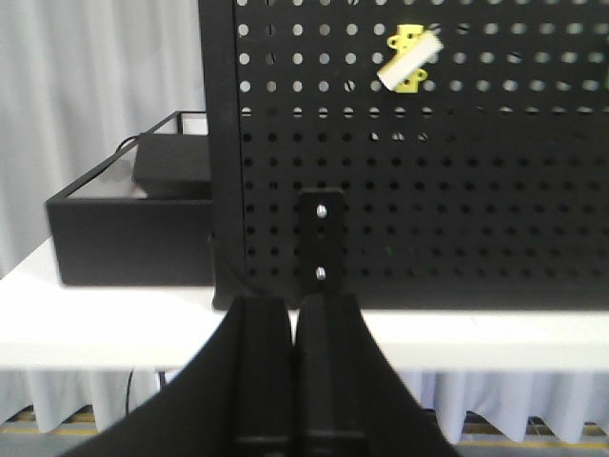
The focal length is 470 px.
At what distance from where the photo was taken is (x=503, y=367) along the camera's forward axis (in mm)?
324

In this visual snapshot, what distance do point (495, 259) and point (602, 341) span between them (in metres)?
0.09

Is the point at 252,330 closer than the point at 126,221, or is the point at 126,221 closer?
the point at 252,330

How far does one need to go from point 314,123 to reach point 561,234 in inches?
7.25

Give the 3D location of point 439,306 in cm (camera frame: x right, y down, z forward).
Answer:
(10.5, 7.1, 34.0)

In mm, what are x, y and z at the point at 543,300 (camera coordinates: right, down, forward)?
(178, 66, 336)

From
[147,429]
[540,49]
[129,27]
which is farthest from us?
[129,27]

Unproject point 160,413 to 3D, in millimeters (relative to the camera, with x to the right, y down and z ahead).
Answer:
(-19, 30, 68)

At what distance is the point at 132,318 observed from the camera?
0.34 metres

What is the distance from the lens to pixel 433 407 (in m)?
1.25

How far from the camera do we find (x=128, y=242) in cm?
36.0

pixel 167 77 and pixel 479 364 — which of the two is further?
pixel 167 77

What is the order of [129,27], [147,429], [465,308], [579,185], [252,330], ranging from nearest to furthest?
[147,429] → [252,330] → [579,185] → [465,308] → [129,27]

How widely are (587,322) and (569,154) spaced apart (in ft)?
0.41

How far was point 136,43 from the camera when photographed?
986 mm

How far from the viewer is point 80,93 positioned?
3.367 ft

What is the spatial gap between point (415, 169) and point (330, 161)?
55 millimetres

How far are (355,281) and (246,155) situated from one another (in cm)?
11.8

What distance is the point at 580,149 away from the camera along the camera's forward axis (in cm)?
29.8

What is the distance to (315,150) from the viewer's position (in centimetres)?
30.0

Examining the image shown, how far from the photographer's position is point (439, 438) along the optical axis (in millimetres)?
66

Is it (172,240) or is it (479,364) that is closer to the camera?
(479,364)

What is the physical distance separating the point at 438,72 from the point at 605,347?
8.63 inches
